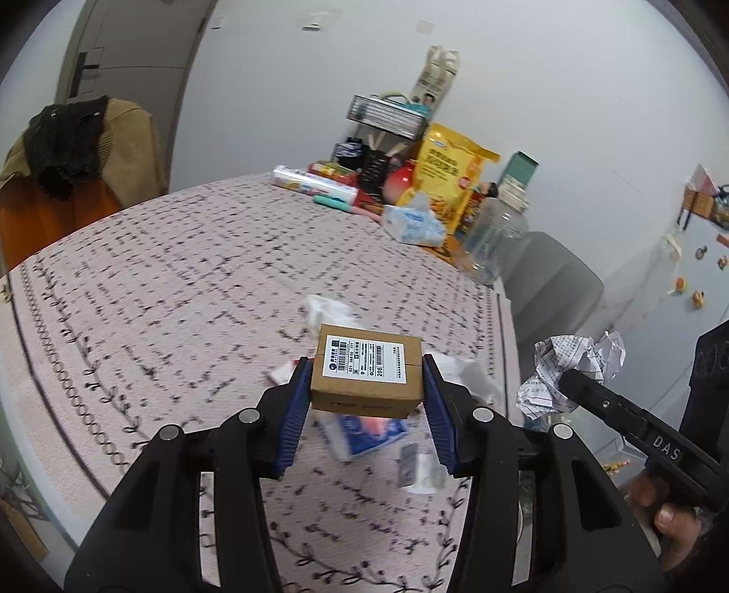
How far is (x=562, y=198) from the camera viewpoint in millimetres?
804

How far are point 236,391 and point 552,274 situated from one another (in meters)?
0.940

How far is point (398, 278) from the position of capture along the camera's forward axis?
464mm

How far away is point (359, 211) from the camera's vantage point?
0.616 metres

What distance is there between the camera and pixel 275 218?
1.545 feet

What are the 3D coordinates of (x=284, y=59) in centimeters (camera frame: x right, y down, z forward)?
(-36.0, -105.0, 90.5)

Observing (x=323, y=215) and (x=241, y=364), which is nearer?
(x=241, y=364)

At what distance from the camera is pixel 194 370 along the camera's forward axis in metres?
0.206

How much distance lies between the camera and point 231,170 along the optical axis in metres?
1.251

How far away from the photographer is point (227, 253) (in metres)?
0.345

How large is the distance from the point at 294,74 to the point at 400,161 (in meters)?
0.692

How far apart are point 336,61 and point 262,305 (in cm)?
110.7

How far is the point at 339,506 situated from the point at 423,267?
44.7 centimetres

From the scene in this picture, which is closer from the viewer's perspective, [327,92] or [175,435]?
[175,435]

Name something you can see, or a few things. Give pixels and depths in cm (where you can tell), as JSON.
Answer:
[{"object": "wire rack", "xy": [387, 117]}, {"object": "small cardboard box", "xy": [367, 372], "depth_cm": 11.1}, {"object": "pink patterned cloth", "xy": [182, 283], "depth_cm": 27.4}]

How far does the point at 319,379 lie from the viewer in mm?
105

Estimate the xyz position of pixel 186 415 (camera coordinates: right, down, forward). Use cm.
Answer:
(-14.0, 9.7, 17.3)

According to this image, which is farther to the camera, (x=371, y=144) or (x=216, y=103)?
(x=216, y=103)
